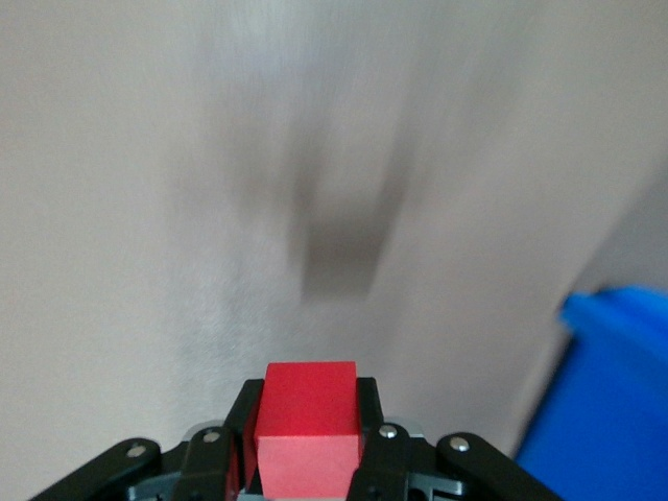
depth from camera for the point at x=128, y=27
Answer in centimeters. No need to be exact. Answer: 17 centimeters or so.
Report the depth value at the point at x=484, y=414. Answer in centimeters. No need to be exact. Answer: Looks like 27 centimeters.
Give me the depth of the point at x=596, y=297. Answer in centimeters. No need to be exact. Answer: 23 centimeters.
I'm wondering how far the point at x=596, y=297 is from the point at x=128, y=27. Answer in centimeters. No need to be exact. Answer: That's roughly 28 centimeters.
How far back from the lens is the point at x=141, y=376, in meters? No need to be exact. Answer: It's 0.24 meters away.
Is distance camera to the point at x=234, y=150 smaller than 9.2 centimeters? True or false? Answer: False.
